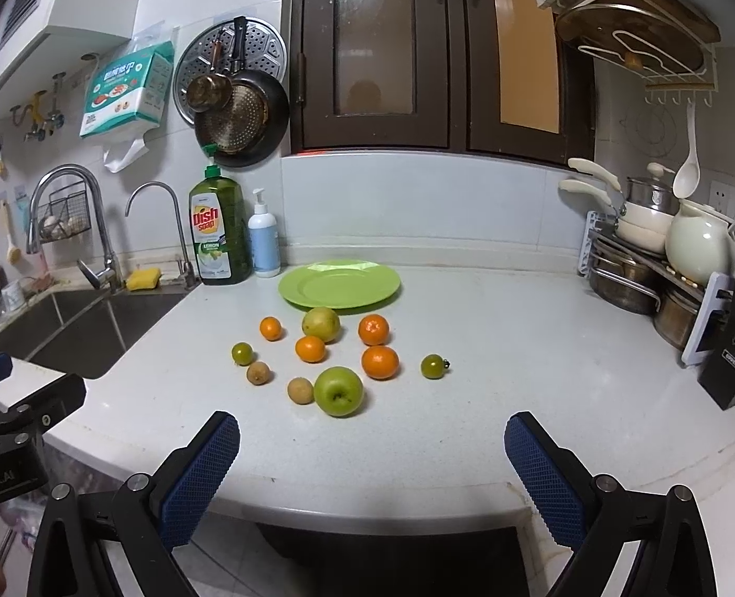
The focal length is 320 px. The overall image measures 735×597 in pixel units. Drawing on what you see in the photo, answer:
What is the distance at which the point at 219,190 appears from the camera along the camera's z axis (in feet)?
1.851

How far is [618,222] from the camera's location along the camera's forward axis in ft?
1.737

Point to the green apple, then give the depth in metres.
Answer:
(338, 390), 0.299 metres

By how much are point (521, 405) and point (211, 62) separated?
872 millimetres

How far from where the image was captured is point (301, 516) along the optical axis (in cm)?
21.4

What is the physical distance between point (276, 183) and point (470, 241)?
457mm

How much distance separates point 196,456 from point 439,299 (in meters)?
0.525

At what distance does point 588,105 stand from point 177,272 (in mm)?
1154

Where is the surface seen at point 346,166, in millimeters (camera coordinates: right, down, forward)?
(-45, -283, 651)

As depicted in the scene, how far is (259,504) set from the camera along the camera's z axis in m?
0.217

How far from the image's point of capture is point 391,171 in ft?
2.137

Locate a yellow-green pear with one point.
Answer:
[321,323]

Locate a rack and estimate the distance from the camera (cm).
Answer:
(647,259), 44.9 cm

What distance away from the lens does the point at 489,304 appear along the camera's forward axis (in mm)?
547

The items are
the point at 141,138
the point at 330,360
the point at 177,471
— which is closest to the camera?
the point at 177,471

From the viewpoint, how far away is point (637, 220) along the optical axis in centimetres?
47.1

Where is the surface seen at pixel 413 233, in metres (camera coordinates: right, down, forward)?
(0.102, -0.145, 0.708)

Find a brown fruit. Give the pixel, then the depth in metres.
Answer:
(301, 390), 0.325 metres

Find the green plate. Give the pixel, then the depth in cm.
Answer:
(340, 284), 61.7 cm

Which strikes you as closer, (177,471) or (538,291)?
(177,471)

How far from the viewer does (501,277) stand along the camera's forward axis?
66.4cm

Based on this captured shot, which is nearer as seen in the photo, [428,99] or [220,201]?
[220,201]
